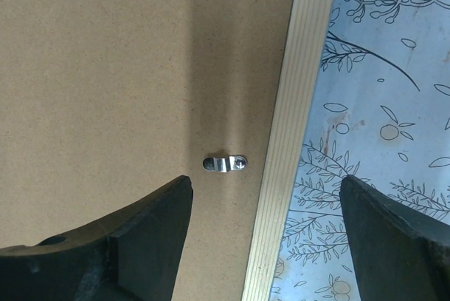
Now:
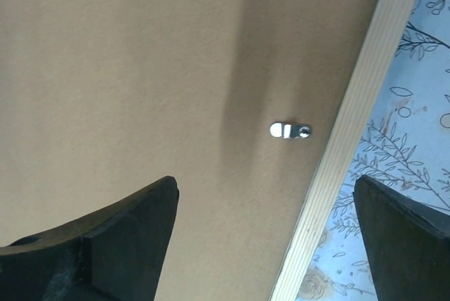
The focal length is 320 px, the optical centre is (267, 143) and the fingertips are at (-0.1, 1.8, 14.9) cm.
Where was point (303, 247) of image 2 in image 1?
[258, 285]
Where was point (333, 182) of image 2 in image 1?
[276, 212]
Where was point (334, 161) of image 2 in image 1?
[274, 190]
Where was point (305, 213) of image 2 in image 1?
[253, 249]
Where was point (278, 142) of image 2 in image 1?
[214, 177]
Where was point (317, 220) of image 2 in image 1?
[267, 255]
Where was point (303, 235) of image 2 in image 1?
[255, 273]
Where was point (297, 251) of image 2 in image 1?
[252, 290]
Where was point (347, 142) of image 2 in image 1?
[284, 168]
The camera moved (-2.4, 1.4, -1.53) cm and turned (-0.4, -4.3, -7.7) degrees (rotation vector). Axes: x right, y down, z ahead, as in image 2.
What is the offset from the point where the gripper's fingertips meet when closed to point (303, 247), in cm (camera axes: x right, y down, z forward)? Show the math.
Match in image 1: (258, 285)
Lens distortion: small
Corrected for the turn = (258, 285) rotated by (0.4, 4.3, 7.7) degrees = (263, 281)
Shift in x = 263 − 303 = -40 px
Pixels from centre = 263 − 267 = -4 px
Depth = (focal length × move right − pixels from centre × move ahead) ÷ shift = (320 × (-2.4) − (-4) × (-1.53)) ÷ (-40) = (-768 − 6.12) ÷ (-40) = -774.12 ÷ (-40) = 19.4 cm
Right of the camera = (x − centre x) × depth ÷ focal length = (303 − 267) × 19.4 ÷ 320 = 2.2 cm
Down from the camera = (y − centre y) × depth ÷ focal length = (247 − 143) × 19.4 ÷ 320 = 6.3 cm
Offset = (right, down, depth) − fingertips = (2.2, 6.3, 19.4) − (-0.1, 1.8, 14.9) = (2.3, 4.5, 4.5) cm
Between the fingers? no
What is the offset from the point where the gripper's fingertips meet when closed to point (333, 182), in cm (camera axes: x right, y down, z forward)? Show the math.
Match in image 1: (276, 212)
Lens distortion: small
Corrected for the turn = (276, 212) rotated by (0.4, 4.3, 7.7) degrees = (291, 212)
Shift in x = 291 − 333 = -42 px
Pixels from centre = 291 − 267 = 24 px
Depth = (focal length × move right − pixels from centre × move ahead) ÷ shift = (320 × (-2.4) − 24 × (-1.53)) ÷ (-42) = (-768 − (-36.72)) ÷ (-42) = -731.28 ÷ (-42) = 17.4 cm
Right of the camera = (x − centre x) × depth ÷ focal length = (333 − 267) × 17.4 ÷ 320 = 3.6 cm
Down from the camera = (y − centre y) × depth ÷ focal length = (182 − 143) × 17.4 ÷ 320 = 2.1 cm
Offset = (right, down, depth) − fingertips = (3.6, 2.1, 17.4) − (-0.1, 1.8, 14.9) = (3.7, 0.3, 2.5) cm
Between the fingers? no
